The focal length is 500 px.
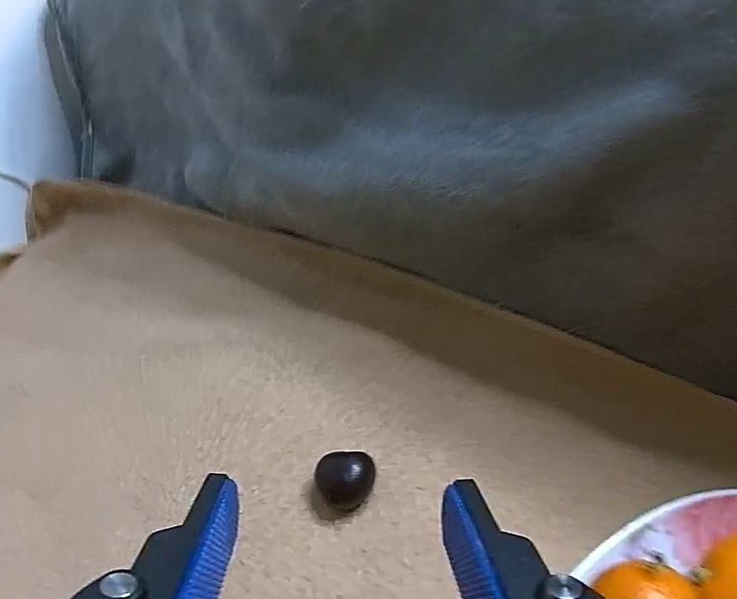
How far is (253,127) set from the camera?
0.23m

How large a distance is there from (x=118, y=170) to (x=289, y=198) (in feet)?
0.61

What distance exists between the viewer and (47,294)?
0.29m

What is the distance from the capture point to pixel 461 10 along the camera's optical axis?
0.15 metres

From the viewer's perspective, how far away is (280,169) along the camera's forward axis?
0.754ft

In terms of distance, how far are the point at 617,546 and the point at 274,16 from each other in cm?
23.7

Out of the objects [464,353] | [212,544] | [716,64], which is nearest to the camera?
[212,544]

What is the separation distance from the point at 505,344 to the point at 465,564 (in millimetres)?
140

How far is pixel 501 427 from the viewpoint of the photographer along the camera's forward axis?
0.649ft

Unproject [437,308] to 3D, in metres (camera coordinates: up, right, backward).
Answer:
(-0.004, 0.032, -0.237)

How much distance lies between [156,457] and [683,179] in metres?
0.23

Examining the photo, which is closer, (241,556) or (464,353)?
(241,556)

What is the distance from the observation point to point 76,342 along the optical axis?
0.849ft

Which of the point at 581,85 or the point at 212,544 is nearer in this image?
the point at 212,544

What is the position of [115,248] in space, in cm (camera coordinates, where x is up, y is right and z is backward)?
(3.9, -17.3, -31.6)

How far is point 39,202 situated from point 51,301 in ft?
0.36

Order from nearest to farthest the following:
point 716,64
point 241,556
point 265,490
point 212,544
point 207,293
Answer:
point 212,544 < point 716,64 < point 241,556 < point 265,490 < point 207,293

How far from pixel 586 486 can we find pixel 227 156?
0.24 meters

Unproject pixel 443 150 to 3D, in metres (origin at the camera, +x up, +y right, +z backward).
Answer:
(0.056, 0.028, -0.182)

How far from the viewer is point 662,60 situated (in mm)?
121

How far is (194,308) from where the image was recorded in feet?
0.87

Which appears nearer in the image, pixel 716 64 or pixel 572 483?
pixel 716 64

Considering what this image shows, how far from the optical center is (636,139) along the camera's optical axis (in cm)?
13.7
